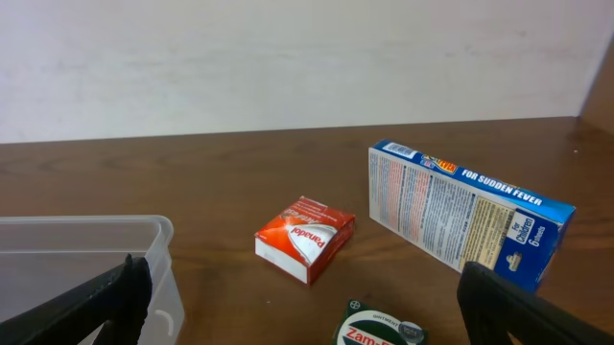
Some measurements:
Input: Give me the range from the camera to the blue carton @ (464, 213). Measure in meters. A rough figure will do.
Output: 0.27 metres
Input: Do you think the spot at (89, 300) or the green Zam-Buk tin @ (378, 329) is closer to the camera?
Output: the spot at (89, 300)
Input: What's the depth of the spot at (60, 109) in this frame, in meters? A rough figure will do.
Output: 0.59 metres
